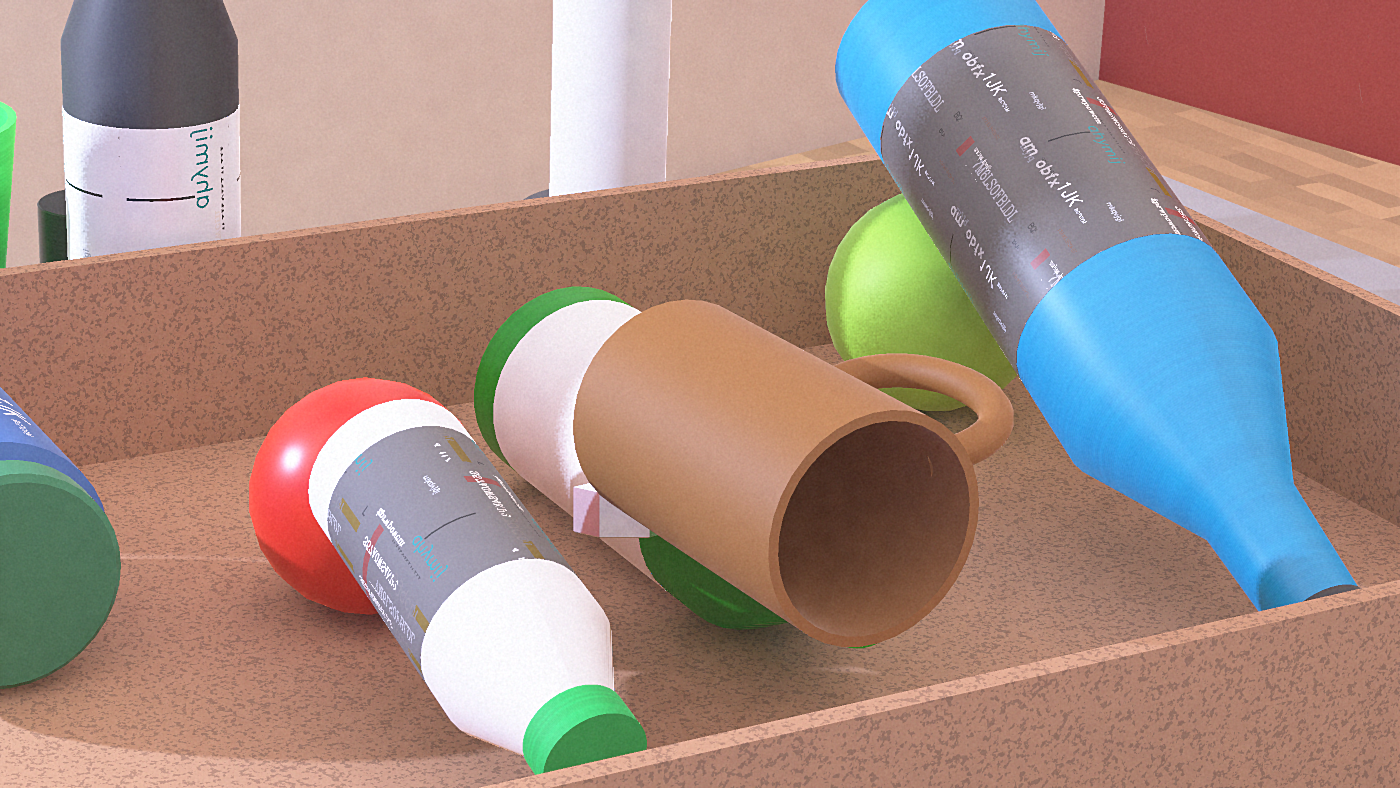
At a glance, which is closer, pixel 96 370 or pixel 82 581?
pixel 82 581

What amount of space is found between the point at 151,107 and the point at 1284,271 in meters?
0.394

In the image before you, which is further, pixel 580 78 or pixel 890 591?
pixel 580 78

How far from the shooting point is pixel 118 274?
107.5cm

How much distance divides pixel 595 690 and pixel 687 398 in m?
0.090

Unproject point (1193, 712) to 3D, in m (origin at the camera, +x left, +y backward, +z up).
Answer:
(-0.129, -0.835, -0.083)

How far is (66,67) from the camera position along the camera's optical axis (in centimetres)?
108.5

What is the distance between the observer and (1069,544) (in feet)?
3.482

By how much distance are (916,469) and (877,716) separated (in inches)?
4.62

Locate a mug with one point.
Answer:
[741, 442]

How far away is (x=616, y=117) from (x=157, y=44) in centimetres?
22.4

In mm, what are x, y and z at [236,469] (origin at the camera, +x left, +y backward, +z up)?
(158, -1094, -26)

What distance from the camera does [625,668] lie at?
0.962 meters

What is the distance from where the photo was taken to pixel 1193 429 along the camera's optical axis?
986 mm

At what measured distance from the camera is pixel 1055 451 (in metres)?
1.138

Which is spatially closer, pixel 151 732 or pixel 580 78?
pixel 151 732

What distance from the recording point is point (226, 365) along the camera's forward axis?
110.7 centimetres

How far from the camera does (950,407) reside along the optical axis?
115.6 cm
